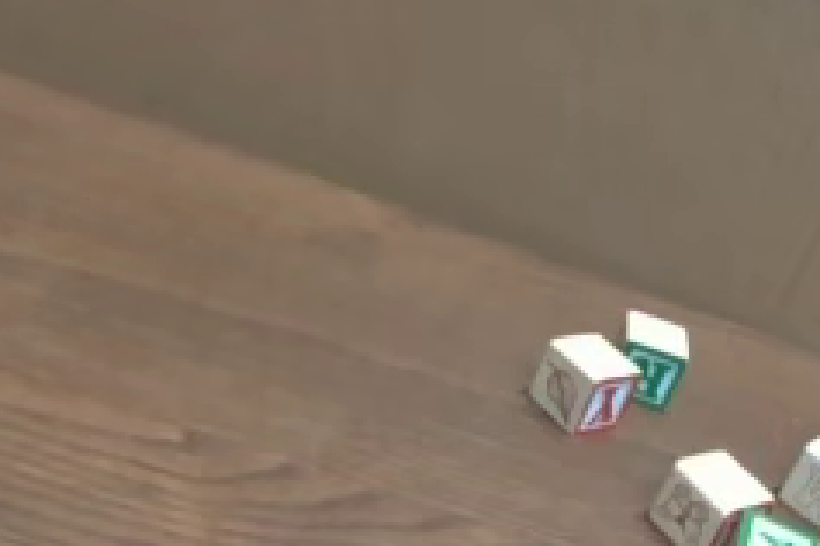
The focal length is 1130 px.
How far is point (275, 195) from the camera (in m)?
0.579
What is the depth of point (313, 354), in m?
0.463
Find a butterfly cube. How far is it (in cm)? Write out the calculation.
Location: (582, 378)
Endpoints: (550, 415), (617, 349)
Span in the image = sqrt((617 - 550)**2 + (415 - 349)**2) = 94 px
Real span ~ 4.0 cm
Distance = focal length * real span / span in the image = 1130 * 4.0 / 94 = 48.1 cm
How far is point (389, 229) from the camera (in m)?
0.590
